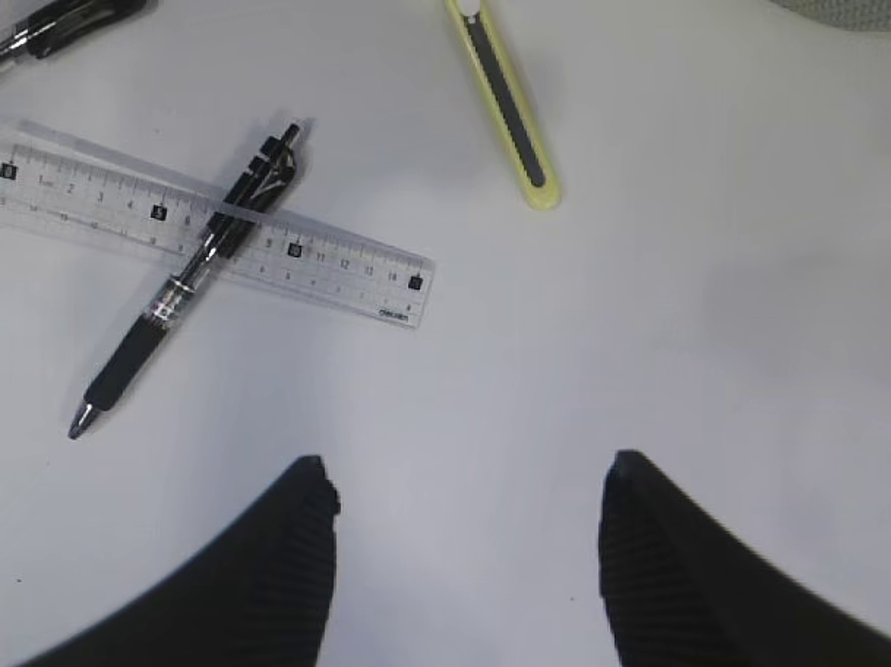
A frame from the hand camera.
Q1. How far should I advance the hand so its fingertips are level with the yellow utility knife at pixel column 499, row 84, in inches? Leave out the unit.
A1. 7.9

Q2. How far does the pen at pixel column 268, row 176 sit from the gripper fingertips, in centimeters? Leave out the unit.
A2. 19.2

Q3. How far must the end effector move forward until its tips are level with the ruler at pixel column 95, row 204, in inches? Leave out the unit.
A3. 6.3

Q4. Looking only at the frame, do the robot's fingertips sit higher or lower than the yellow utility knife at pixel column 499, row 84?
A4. lower

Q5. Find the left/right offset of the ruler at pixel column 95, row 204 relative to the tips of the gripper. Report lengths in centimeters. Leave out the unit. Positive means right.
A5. -13.1

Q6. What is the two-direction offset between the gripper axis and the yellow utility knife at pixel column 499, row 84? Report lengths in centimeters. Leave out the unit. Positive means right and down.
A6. 1.8, -4.1

